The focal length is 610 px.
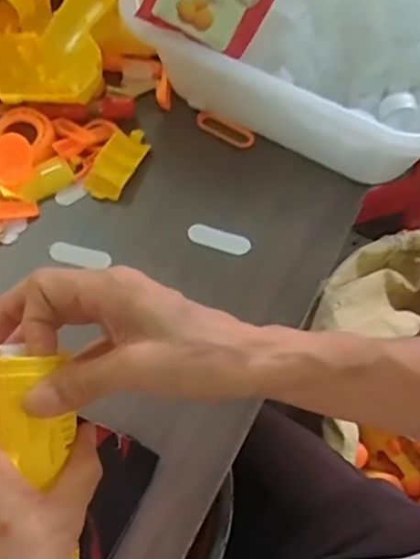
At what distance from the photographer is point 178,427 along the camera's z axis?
413 mm

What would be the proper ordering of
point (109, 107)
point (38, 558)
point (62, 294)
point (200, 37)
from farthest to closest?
point (109, 107)
point (200, 37)
point (62, 294)
point (38, 558)

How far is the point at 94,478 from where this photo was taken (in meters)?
0.288

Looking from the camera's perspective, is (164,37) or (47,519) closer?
(47,519)

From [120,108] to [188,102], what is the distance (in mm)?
60

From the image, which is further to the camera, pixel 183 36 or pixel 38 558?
pixel 183 36

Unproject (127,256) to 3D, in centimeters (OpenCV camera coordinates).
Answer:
(-6.8, -1.8, 50.2)

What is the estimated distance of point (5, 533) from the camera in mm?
239

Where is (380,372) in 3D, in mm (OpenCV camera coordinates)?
(87, 49, 318)

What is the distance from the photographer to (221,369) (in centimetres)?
27.6

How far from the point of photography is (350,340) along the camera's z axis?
313mm

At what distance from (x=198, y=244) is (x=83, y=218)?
10.0 cm

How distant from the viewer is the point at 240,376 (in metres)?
0.279

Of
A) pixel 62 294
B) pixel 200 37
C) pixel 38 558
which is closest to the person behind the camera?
pixel 38 558

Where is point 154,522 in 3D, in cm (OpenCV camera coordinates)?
(-3.6, 16.2, 38.5)

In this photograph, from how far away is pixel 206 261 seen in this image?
501 mm

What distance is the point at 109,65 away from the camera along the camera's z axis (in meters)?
0.581

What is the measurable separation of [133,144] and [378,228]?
96.4 cm

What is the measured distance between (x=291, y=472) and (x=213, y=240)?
9.27 inches

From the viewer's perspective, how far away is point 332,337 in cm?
31.0

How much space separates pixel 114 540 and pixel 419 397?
210 mm

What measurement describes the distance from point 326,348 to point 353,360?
0.018m
